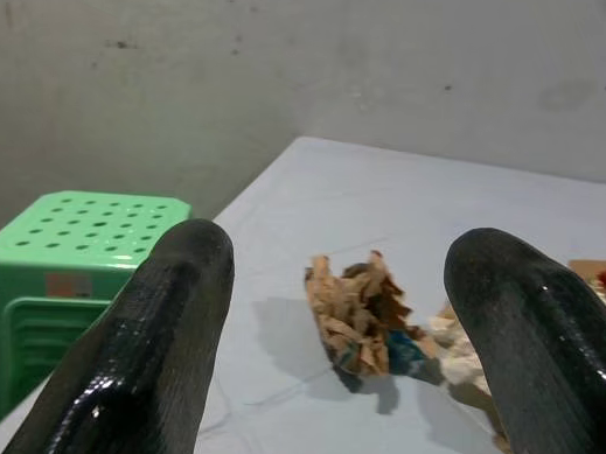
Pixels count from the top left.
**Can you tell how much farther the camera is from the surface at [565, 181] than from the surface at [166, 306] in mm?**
By about 788 mm.

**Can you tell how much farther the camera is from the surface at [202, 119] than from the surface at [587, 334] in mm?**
By about 803 mm.

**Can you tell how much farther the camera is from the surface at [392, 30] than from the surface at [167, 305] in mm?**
By about 754 mm.

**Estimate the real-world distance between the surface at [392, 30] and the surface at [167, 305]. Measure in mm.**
My estimate is 853 mm.

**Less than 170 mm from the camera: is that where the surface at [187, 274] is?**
Yes.

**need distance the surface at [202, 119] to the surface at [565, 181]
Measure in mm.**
The distance is about 673 mm.

